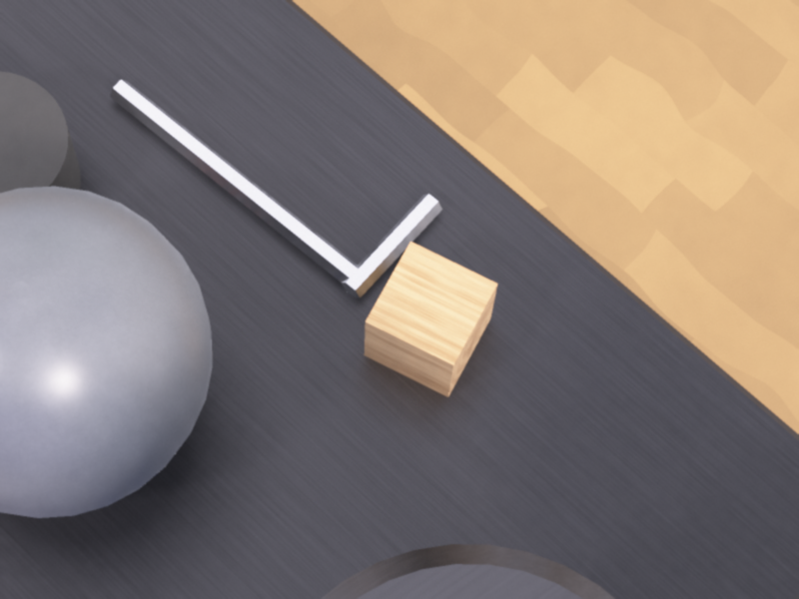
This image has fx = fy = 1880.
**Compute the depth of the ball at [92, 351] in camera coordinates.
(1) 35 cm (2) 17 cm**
1

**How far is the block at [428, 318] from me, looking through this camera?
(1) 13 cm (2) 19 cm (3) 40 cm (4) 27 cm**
3

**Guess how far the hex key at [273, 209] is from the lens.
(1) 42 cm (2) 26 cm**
1

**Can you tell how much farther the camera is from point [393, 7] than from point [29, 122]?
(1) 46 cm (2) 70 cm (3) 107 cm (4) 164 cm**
3

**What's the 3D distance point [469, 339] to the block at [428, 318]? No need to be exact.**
1 cm.

